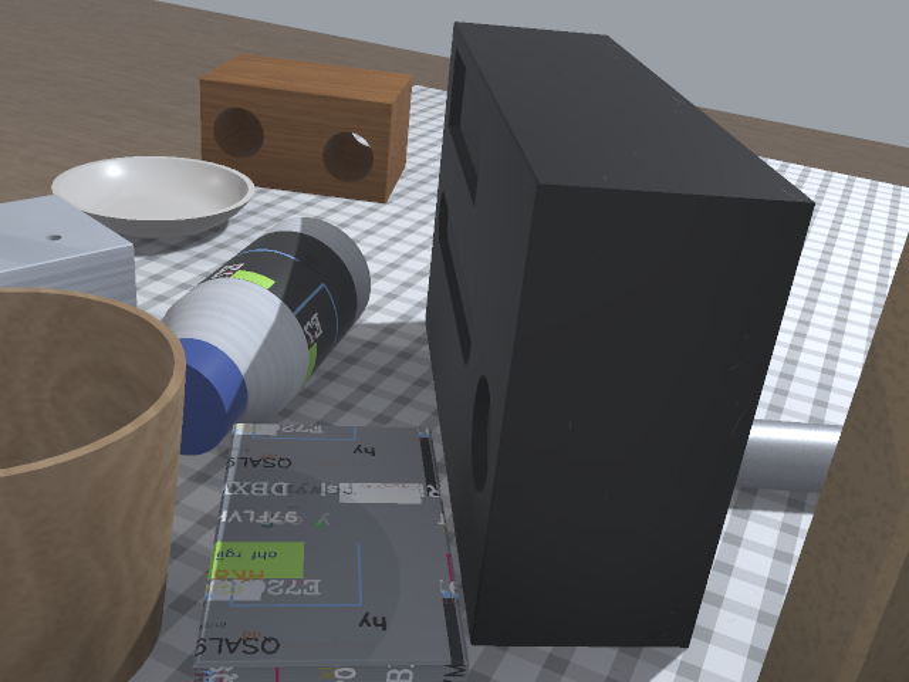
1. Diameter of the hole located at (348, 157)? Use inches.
1.0 inches.
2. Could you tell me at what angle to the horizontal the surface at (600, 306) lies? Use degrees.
90°.
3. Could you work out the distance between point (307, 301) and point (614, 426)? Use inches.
5.0 inches.
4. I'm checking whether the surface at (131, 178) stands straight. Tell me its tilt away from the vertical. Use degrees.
48°.
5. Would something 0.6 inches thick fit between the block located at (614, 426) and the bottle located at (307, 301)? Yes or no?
Yes.
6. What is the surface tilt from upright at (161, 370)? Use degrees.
5°.
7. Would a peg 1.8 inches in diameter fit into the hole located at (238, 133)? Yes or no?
No.
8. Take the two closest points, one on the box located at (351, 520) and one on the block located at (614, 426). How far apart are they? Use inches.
0.3 inches.
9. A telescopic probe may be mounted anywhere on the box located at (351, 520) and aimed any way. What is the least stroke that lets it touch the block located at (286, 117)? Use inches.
10.2 inches.
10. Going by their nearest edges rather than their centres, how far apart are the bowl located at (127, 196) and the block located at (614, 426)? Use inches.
4.1 inches.
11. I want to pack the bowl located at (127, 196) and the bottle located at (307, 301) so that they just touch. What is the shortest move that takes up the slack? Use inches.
2.6 inches.
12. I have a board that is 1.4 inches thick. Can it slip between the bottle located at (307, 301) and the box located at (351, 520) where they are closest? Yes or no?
No.
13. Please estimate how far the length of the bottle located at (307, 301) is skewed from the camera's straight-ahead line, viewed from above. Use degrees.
11°.
